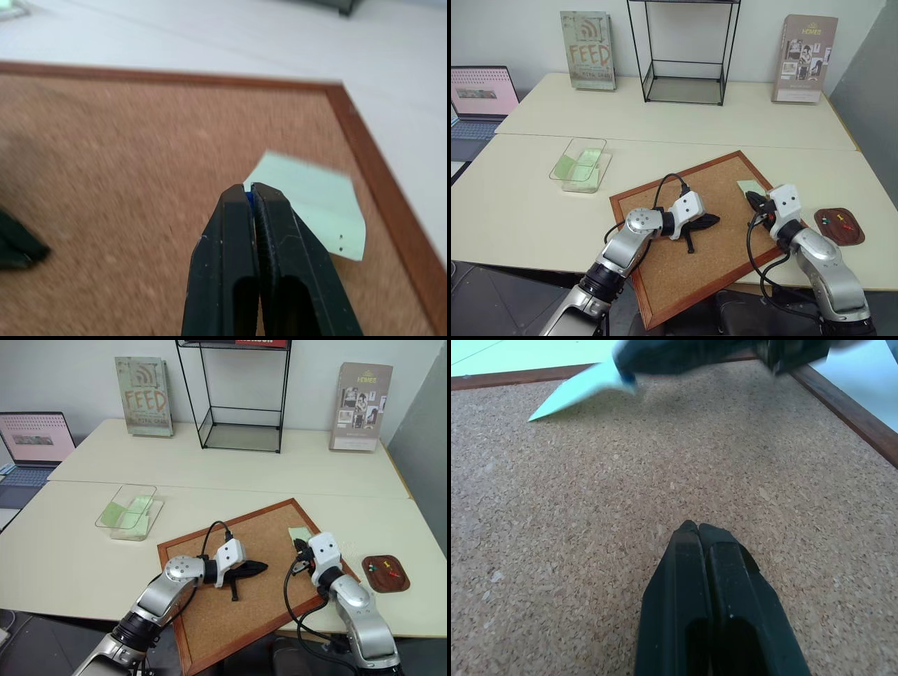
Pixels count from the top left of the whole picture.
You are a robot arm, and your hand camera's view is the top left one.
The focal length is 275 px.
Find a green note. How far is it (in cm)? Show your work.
Position in the image: (314, 204)
Edges: (261, 158), (365, 234)
Apparent size = √((365 - 261)² + (234 - 158)²) = 129 px
Real size ≈ 6.8 cm
Distance from the camera = focal length · real size / apparent size = 275 · 6.8 / 129 = 14.5 cm
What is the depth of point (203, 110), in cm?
19.9
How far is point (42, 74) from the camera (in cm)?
22.2
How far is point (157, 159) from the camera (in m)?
0.160
